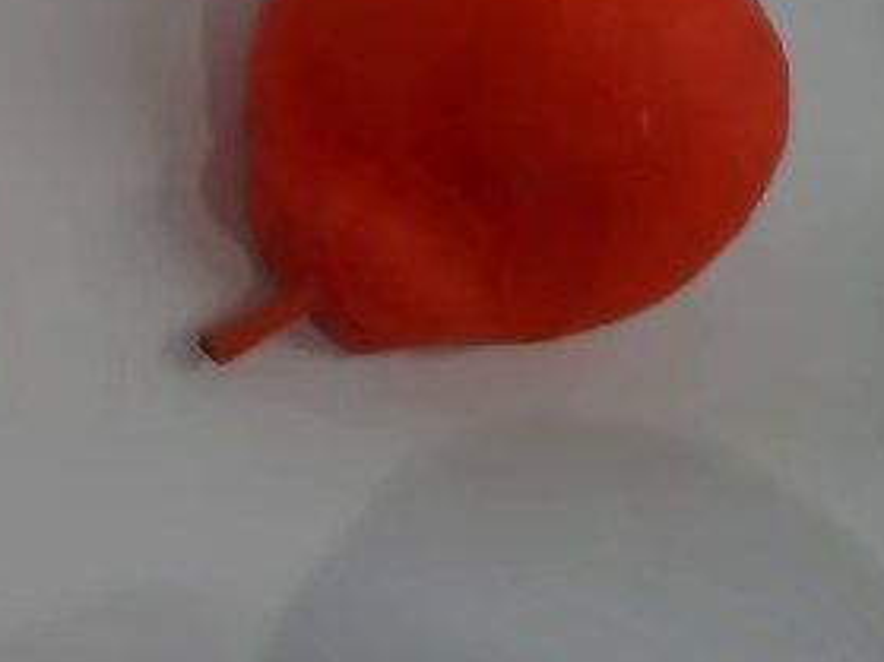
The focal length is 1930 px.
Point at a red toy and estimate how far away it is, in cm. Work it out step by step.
Pixel: (514, 115)
Edge pixels: (248, 92), (783, 59)
Apparent size = sqrt((783 - 248)^2 + (92 - 59)^2) = 536 px
Real size: about 8.0 cm
Depth = focal length * real size / apparent size = 1930 * 8.0 / 536 = 28.8 cm
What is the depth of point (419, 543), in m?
0.29
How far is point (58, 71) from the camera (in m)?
0.30
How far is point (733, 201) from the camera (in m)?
0.29
